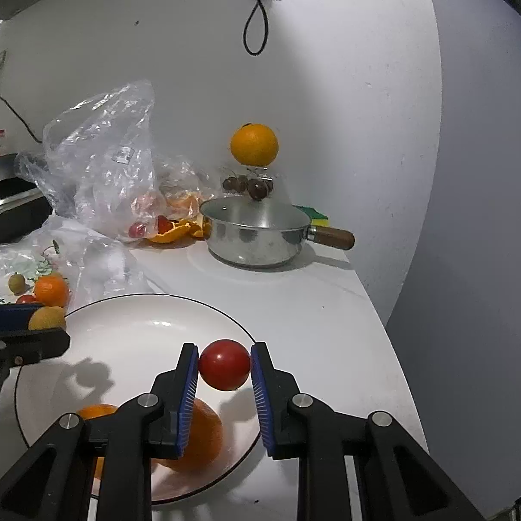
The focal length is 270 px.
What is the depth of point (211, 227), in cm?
35.7
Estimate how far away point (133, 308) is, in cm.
22.4
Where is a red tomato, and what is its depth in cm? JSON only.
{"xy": [223, 361], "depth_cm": 11.3}
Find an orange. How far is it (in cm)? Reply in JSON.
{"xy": [254, 146], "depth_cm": 44.3}
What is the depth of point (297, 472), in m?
0.128
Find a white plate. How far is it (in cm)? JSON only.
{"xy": [123, 340], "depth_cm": 20.9}
